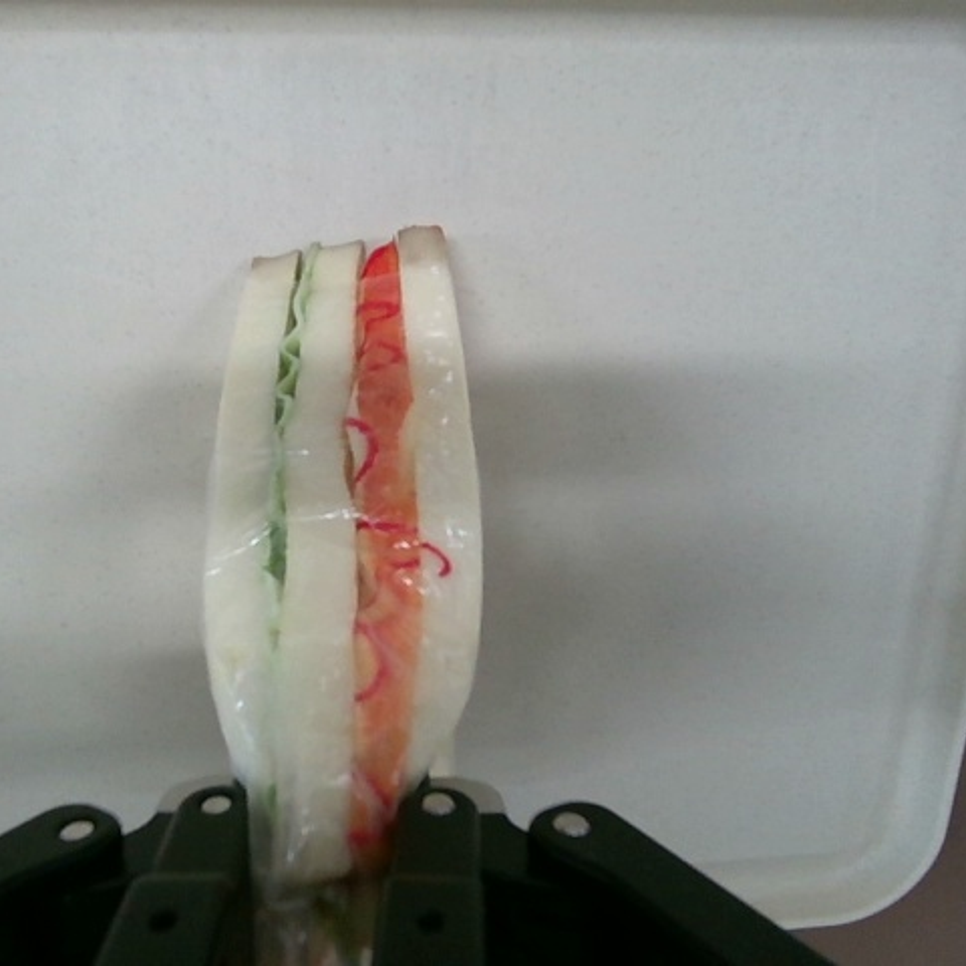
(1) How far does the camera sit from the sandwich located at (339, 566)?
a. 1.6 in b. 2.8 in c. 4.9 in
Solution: c
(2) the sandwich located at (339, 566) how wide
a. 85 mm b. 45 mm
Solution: b
